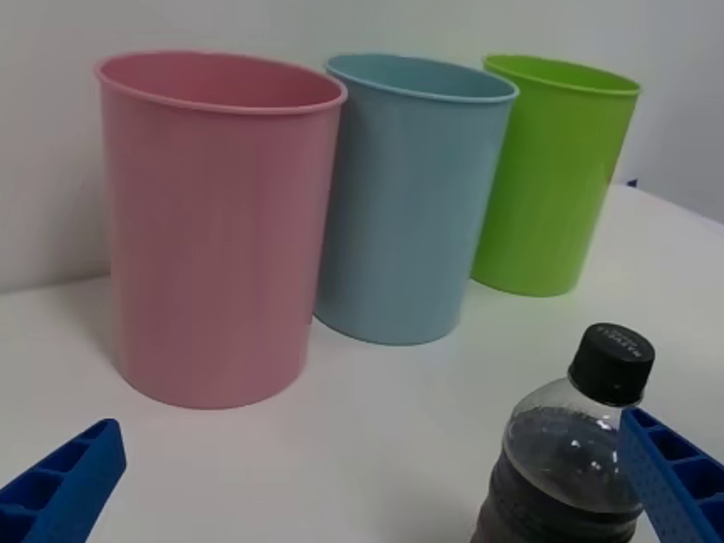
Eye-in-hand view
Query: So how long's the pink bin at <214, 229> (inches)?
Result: 10.7 in
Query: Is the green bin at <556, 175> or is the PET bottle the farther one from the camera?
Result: the green bin
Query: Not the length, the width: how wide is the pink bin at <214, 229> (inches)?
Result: 5.7 in
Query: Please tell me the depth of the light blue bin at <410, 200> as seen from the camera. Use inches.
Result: 20.5 in
